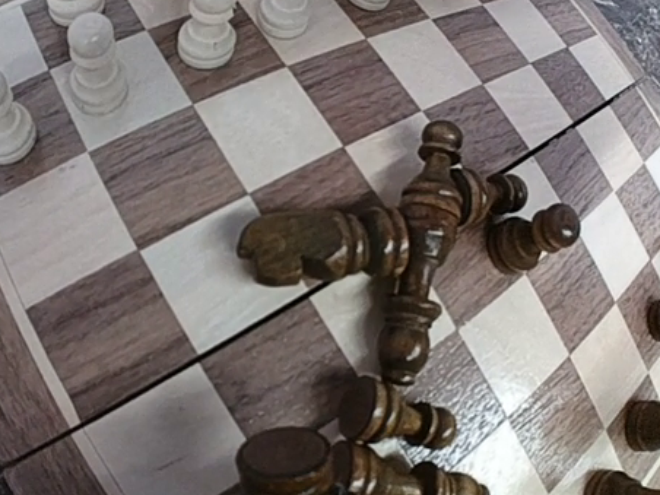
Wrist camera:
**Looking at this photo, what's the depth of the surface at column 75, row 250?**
approx. 10.7 centimeters

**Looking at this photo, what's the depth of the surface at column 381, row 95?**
approx. 14.6 centimeters

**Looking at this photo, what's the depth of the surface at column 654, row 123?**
approx. 19.2 centimeters

